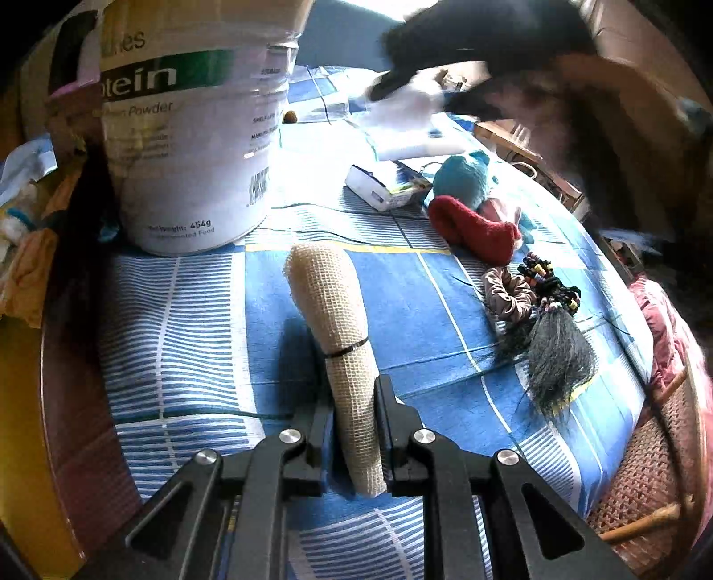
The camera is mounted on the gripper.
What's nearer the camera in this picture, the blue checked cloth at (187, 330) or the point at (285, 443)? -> the point at (285, 443)
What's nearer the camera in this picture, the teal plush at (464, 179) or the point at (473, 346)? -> the point at (473, 346)
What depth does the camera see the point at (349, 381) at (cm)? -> 10.0cm
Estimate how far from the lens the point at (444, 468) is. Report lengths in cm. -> 6.3cm
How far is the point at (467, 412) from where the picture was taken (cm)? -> 13.4cm
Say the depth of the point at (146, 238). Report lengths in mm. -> 129mm
